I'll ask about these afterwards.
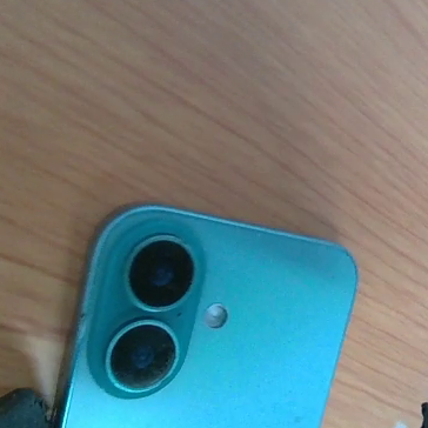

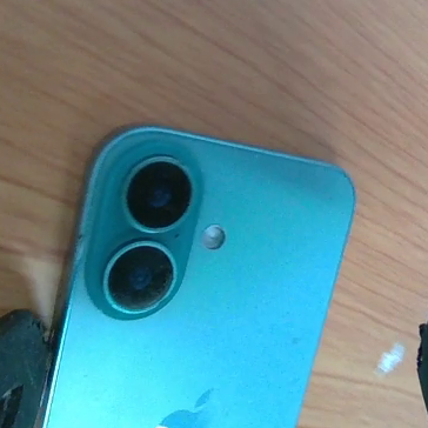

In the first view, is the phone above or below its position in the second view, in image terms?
below
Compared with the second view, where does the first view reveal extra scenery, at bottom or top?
top
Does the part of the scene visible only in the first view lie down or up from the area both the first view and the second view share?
up
